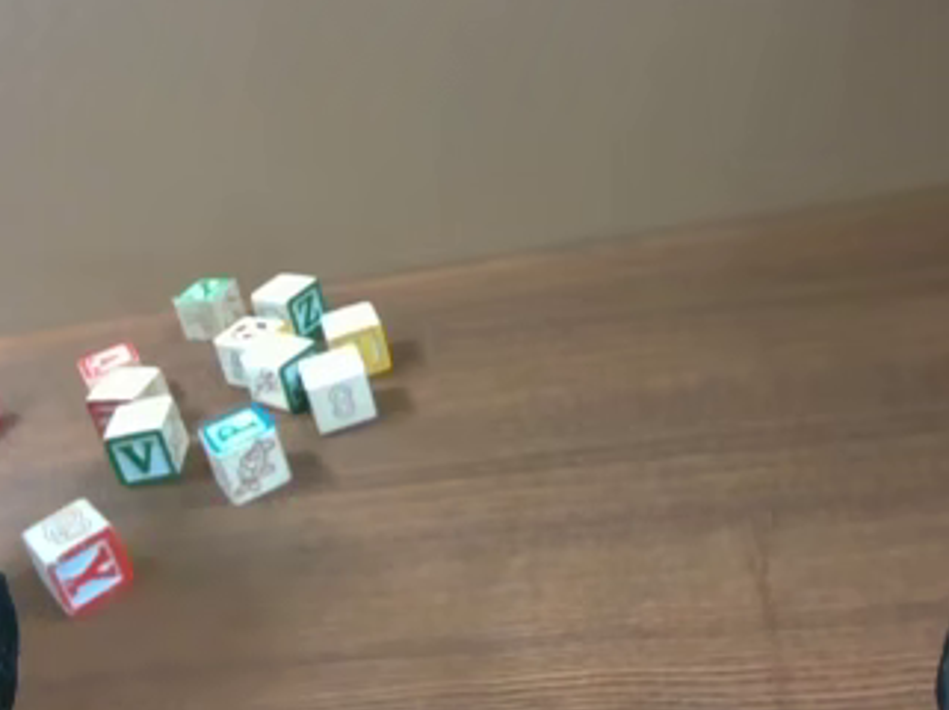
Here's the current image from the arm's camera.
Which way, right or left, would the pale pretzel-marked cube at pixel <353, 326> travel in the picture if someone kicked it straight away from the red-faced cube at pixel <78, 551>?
Right.
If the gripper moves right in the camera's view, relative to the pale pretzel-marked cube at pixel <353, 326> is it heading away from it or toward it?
Away from it.
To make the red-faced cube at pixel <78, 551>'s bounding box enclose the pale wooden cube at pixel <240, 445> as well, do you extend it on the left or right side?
Right.
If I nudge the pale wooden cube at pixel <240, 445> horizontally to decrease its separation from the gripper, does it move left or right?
Right.
